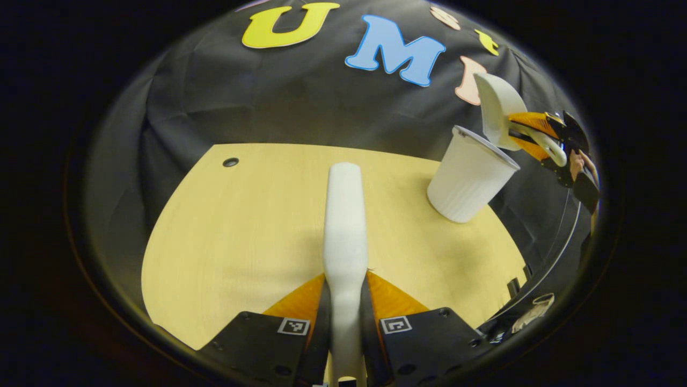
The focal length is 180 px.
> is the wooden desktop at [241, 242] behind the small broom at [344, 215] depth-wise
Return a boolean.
True
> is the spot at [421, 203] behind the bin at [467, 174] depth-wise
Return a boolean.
True
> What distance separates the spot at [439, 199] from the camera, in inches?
Maybe 17.8 inches.
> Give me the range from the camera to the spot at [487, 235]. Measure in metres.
That's 0.409 metres.
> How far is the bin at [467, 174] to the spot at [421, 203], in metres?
Somewhere around 0.171 metres.
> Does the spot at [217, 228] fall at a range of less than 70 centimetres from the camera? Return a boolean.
True
